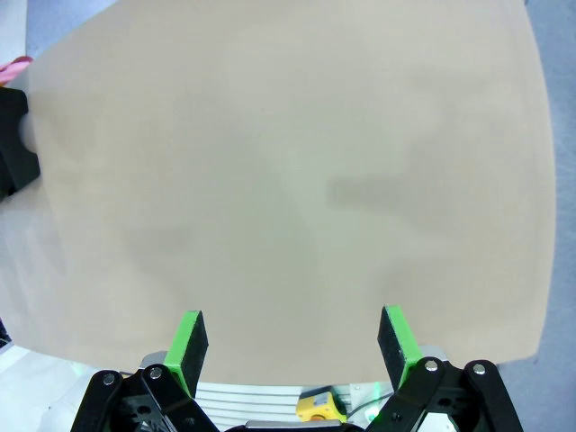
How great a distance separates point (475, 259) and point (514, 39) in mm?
262

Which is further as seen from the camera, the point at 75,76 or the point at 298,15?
the point at 75,76

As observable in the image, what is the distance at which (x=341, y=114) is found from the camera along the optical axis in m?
0.330

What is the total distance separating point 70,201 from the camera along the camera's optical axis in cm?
44.3

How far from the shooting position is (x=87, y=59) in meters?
0.373

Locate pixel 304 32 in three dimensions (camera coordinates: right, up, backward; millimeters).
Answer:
(19, 205, -313)

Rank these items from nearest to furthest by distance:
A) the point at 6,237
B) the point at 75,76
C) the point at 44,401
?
the point at 75,76, the point at 6,237, the point at 44,401

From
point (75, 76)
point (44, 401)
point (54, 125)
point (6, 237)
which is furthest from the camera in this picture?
point (44, 401)

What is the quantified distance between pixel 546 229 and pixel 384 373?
0.933 ft

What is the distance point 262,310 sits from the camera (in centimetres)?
41.5

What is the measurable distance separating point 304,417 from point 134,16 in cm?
72.3

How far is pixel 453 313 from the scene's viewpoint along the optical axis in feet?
1.179

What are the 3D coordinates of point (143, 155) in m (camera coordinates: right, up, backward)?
(-0.186, 0.088, -0.392)

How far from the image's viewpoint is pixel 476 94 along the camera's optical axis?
0.951 ft

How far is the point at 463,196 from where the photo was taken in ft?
1.057

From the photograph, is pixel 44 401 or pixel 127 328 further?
pixel 44 401

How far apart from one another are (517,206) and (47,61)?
27.90 inches

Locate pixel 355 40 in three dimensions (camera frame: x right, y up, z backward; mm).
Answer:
(73, 193, -304)

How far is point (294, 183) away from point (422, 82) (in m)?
0.178

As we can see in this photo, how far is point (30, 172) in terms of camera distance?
0.421 m

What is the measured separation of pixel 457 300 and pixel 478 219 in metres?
0.103

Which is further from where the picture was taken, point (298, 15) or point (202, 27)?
point (202, 27)

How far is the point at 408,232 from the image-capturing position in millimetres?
347
